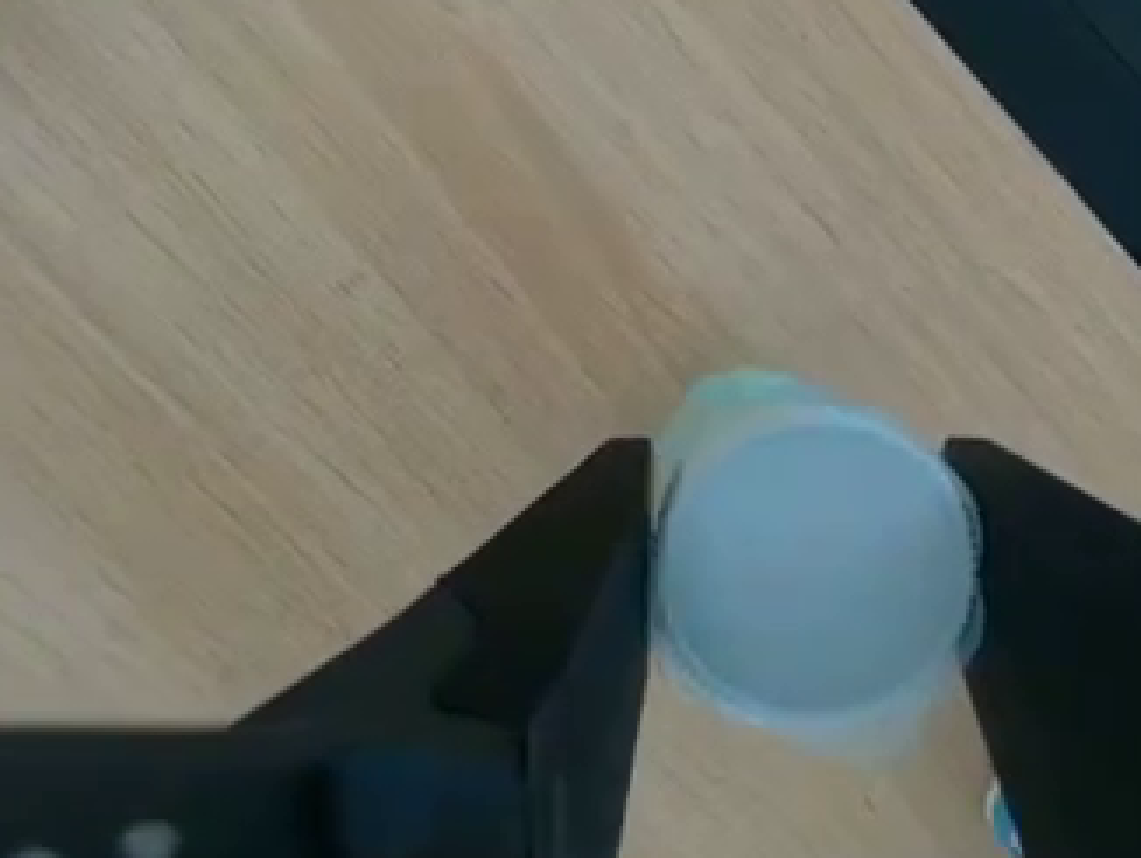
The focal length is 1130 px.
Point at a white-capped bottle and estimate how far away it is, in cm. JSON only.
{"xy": [817, 572], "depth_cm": 9.0}
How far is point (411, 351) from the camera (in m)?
0.151
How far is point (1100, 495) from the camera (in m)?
0.169
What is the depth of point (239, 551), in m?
0.149
